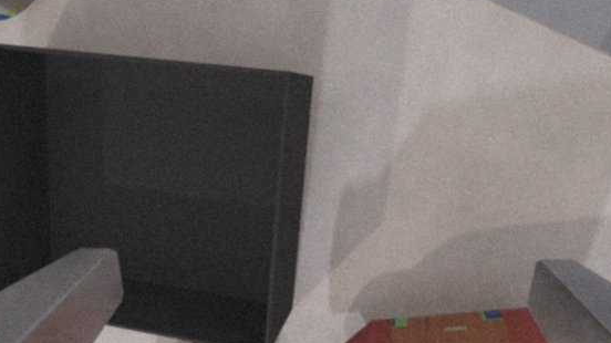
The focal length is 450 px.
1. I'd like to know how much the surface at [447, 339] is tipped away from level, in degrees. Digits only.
64
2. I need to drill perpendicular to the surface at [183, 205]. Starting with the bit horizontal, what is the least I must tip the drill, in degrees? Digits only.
90
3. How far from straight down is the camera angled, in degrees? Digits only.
15
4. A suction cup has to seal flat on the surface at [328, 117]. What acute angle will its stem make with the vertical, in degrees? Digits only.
0
